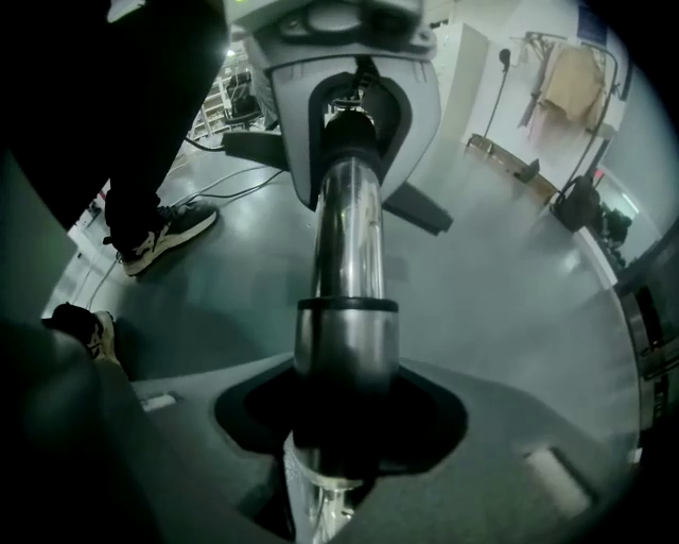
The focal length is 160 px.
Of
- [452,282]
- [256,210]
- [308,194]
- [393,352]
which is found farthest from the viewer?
[256,210]

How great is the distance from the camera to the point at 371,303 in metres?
0.076

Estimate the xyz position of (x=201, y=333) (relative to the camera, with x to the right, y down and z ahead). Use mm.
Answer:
(-224, 97, 201)

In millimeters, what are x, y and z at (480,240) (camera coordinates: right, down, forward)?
(337, -78, 311)

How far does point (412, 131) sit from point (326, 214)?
0.250 feet

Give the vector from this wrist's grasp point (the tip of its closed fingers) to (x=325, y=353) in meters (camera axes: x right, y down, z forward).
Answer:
(0.000, -0.017, -0.040)

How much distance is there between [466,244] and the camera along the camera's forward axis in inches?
11.85

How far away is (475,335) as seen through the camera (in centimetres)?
19.9

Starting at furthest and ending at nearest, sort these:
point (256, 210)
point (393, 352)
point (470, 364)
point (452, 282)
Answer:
point (256, 210) > point (452, 282) > point (470, 364) > point (393, 352)

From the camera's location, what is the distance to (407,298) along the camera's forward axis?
9.28 inches

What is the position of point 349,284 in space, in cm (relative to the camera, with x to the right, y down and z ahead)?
(0.4, 0.6, 7.8)

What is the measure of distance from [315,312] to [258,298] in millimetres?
201

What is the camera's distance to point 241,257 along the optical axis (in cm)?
27.9

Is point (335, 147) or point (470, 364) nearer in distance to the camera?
point (335, 147)

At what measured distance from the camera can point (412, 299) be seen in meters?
0.235

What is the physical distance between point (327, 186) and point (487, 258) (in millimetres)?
383

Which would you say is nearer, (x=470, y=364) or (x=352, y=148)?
(x=352, y=148)

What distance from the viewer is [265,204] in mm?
371

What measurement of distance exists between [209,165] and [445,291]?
44.51 inches

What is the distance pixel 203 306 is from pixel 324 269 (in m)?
0.276

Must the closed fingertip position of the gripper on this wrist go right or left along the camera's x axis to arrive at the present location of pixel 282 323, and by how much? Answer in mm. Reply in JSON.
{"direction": "left", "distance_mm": 76}

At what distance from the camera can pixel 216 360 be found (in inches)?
7.14

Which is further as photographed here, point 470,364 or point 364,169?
point 470,364

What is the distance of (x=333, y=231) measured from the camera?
0.088 meters

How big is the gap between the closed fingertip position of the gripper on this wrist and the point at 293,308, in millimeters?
137

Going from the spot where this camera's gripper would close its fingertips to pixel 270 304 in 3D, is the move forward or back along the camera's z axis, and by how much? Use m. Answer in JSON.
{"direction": "forward", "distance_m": 0.124}

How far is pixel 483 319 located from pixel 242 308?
39.5cm
